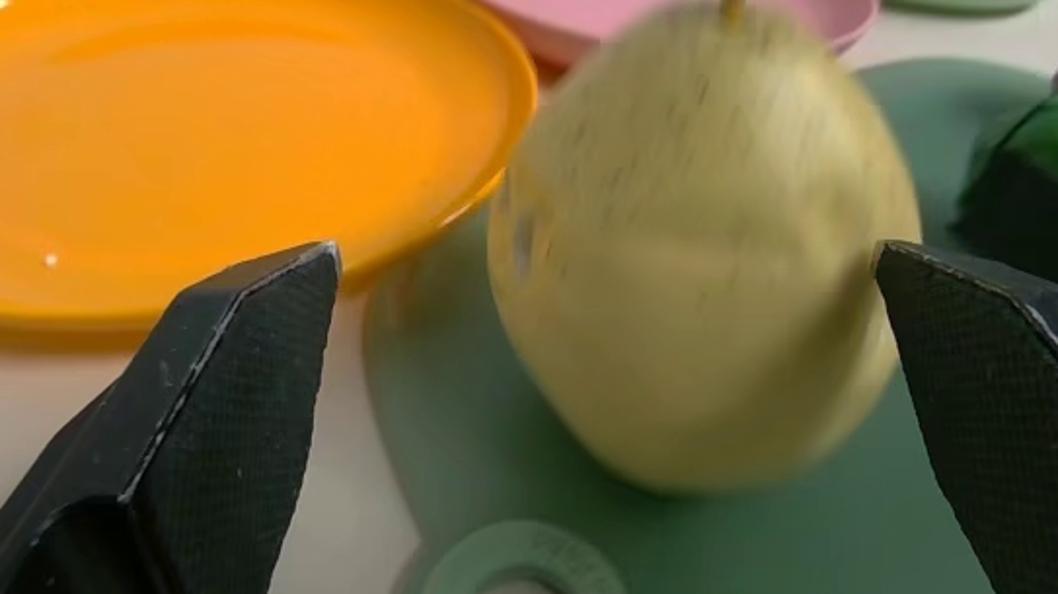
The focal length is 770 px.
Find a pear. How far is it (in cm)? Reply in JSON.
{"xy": [706, 258], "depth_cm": 10.0}
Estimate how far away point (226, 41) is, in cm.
27.1
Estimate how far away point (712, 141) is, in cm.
9.9
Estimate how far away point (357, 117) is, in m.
0.24
